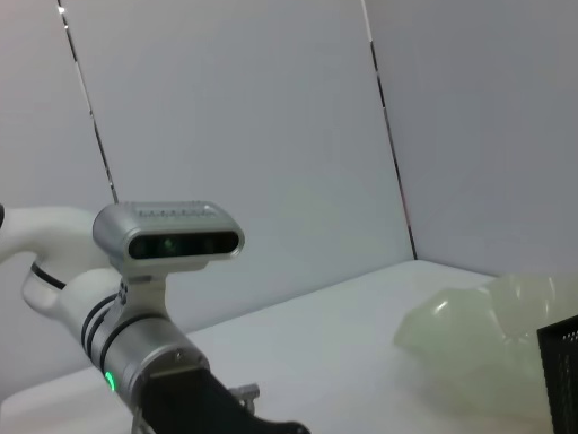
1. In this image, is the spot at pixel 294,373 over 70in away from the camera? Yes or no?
No.
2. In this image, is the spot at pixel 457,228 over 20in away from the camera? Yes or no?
Yes.
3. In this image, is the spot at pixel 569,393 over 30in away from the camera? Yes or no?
No.
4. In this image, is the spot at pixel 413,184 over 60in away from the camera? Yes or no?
No.
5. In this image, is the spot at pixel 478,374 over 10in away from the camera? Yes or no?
Yes.
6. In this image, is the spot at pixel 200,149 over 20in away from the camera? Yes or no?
Yes.
